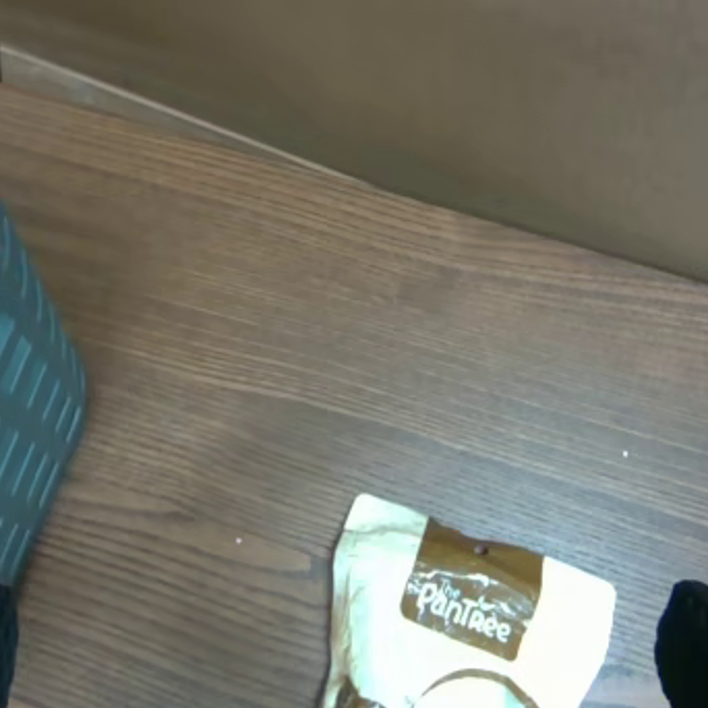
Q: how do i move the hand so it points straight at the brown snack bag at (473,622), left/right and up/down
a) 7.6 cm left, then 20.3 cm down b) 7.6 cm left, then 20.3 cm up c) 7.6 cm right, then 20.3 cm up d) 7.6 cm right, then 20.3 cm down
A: d
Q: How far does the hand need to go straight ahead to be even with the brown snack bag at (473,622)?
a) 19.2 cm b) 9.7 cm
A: a
